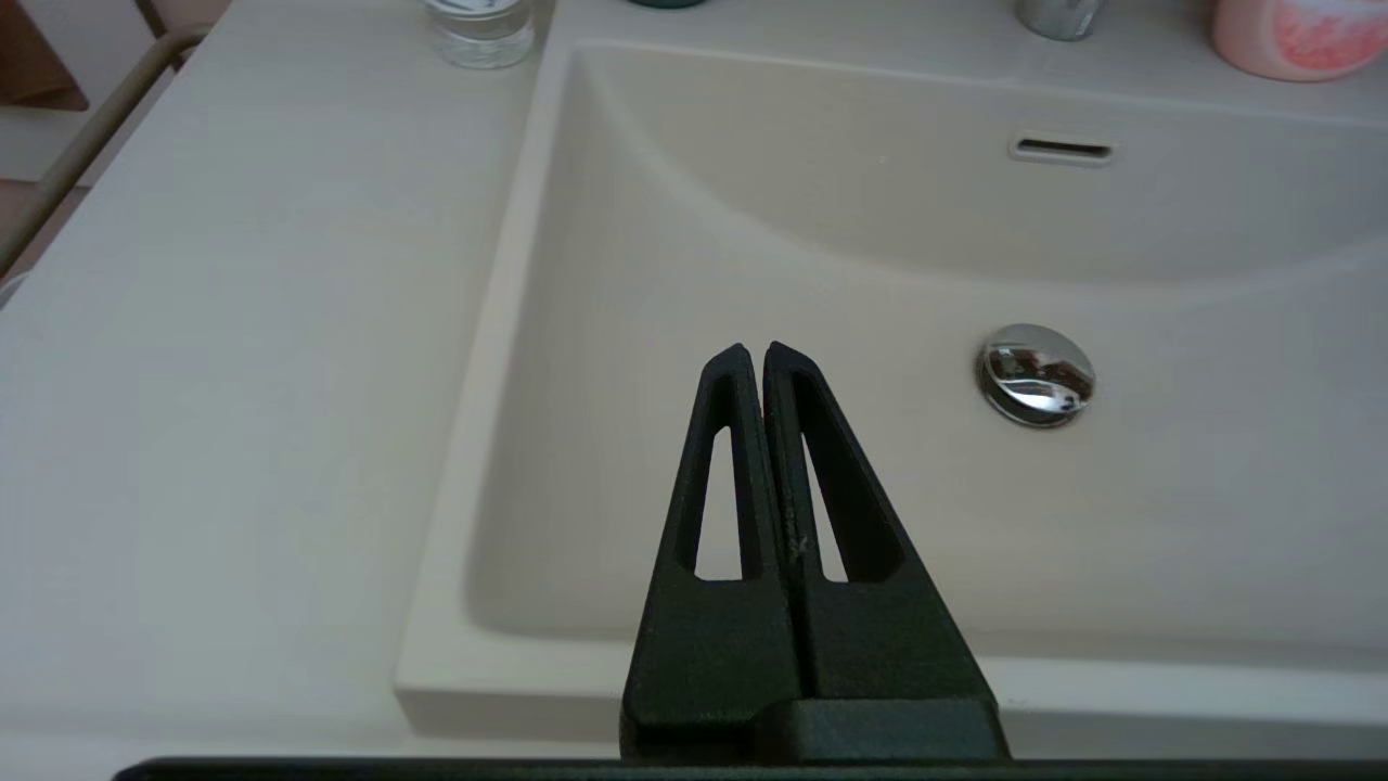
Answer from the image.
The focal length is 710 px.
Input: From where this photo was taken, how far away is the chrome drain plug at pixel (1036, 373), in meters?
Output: I'd estimate 0.424m.
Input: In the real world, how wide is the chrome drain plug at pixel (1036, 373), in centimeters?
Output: It measures about 6.7cm.
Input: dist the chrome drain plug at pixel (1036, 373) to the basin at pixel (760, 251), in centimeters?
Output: Best guess: 18.4cm.
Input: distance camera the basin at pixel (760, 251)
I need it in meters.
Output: Maybe 0.452m.
